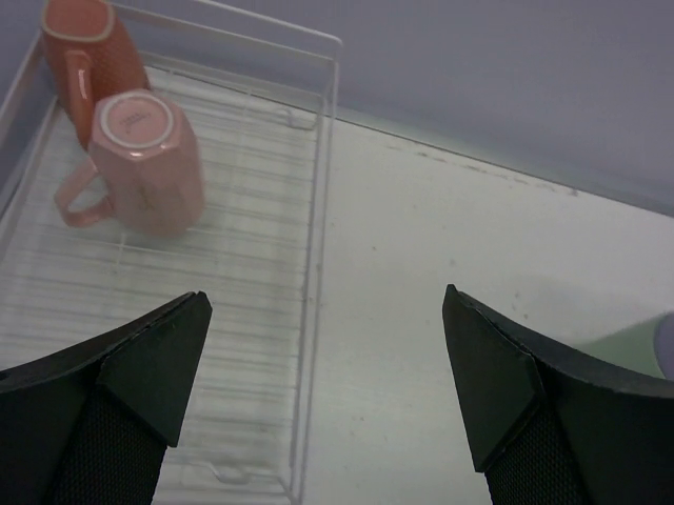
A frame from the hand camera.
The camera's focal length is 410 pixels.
The straight-line distance between the gripper tips and the orange mug near (x=95, y=62) is 31.2 cm.
I need to move sideways to line up with the pink mug near (x=143, y=147), and the move is 12.8 cm to the left.
Measured sideways from the fingers, the position of the dish rack near (x=256, y=97) is 9.7 cm to the left.
Measured along the approach axis, the fingertips are short of the pink mug near (x=143, y=147) by 16.2 cm.
The dish rack near (x=256, y=97) is at a depth of 50.9 cm.
